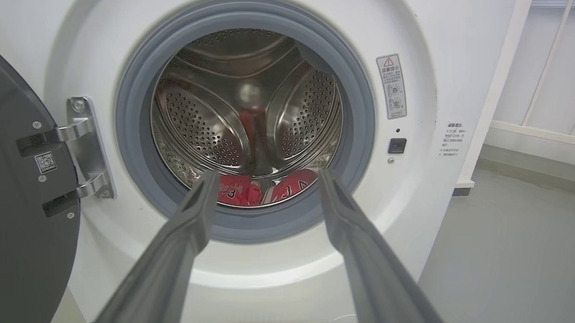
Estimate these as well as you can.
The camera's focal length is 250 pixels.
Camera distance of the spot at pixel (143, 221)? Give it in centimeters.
36.8 cm
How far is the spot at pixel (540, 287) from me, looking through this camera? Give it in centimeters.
71.6 cm
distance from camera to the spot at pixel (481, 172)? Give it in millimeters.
1379 mm
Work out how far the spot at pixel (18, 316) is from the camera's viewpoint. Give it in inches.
9.5 in
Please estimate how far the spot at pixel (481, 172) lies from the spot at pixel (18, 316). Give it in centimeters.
175.3 cm
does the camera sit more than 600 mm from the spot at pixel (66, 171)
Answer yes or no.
no
